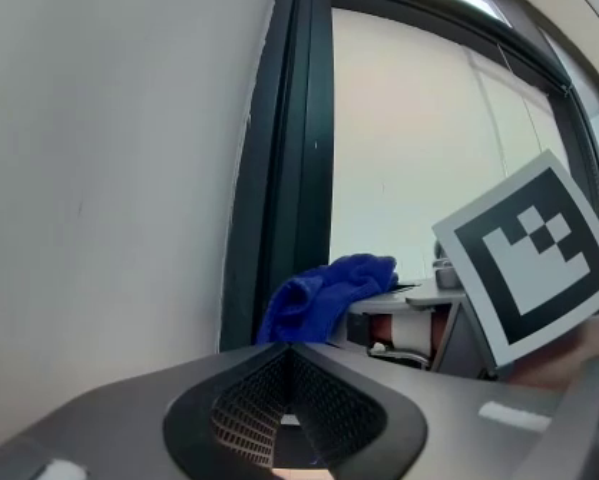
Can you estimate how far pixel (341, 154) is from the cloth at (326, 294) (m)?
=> about 0.249 m
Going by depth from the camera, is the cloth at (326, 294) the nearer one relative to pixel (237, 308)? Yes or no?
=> yes
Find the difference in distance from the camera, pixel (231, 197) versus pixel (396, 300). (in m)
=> about 0.090 m
